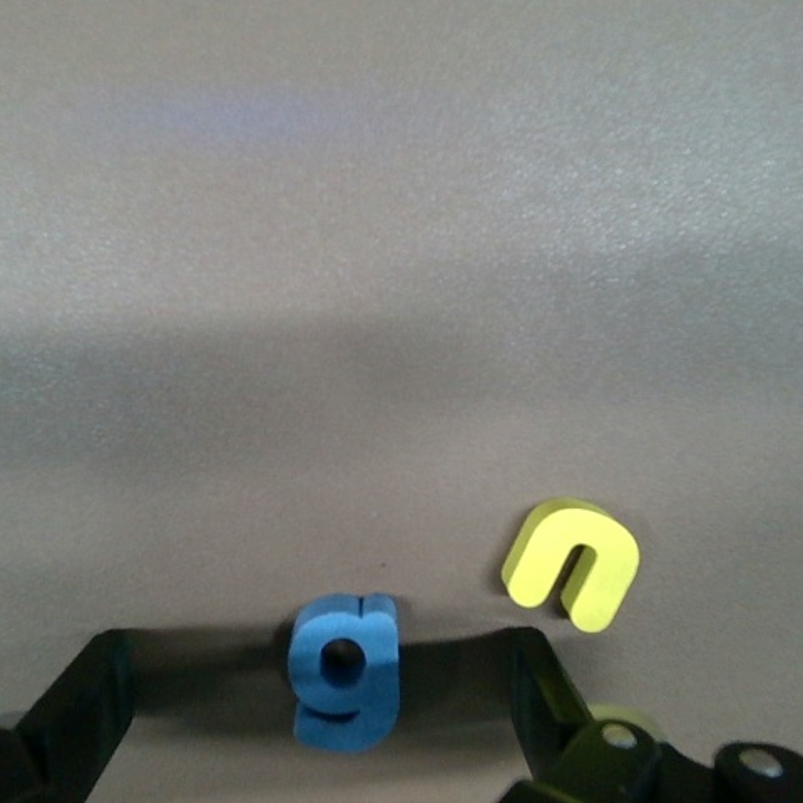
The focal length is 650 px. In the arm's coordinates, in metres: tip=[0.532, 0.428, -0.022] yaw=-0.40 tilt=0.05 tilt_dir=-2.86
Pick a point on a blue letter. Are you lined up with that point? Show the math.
Blue letter: at (343, 671)
Where the gripper would land: (320, 639)
Error right in the image ≈ 0.007 m
Error up in the image ≈ 0.005 m, after correcting for the viewing angle (in raw pixels, the point is below the landing spot)
Image right, in the arm's axes = (cos(yaw), sin(yaw)) = (cos(-0.40), sin(-0.40)) = (0.921, -0.389)
Image up, in the arm's axes = (-sin(yaw), cos(yaw)) = (0.389, 0.921)
Move = error right × image right + error up × image up = 0.007 × (0.921, -0.389) + 0.005 × (0.389, 0.921) = (0.008, 0.002) m
Target = tip + move = (0.532, 0.428) + (0.008, 0.002) = (0.540, 0.430) m
Length of the move = √(0.008² + 0.002²) = 0.008 m
Lined up (within 0.02 m)? 0.008 < 0.02, so yes
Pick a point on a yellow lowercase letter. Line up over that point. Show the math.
Yellow lowercase letter: at (604, 579)
Where the gripper would land: (320, 639)
Error right in the image ≈ 0.061 m
Error up in the image ≈ 0.027 m
Image right, in the arm's axes = (cos(yaw), sin(yaw)) = (cos(-0.40), sin(-0.40)) = (0.921, -0.389)
Image up, in the arm's axes = (-sin(yaw), cos(yaw)) = (0.389, 0.921)
Move = error right × image right + error up × image up = 0.061 × (0.921, -0.389) + 0.027 × (0.389, 0.921) = (0.067, 0.001) m
Target = tip + move = (0.532, 0.428) + (0.067, 0.001) = (0.599, 0.429) m
Length of the move = √(0.067² + 0.001²) = 0.067 m
Lined up already (within 0.02 m)? 0.067 ≥ 0.02, so no
